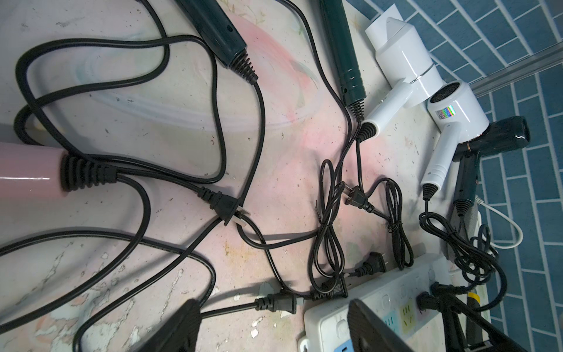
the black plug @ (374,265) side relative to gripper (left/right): right
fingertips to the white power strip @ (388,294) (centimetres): 24
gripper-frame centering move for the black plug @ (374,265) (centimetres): right by 14 and down by 13
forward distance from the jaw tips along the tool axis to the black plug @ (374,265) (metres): 0.14
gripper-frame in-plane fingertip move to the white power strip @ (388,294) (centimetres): right by 15 and down by 15
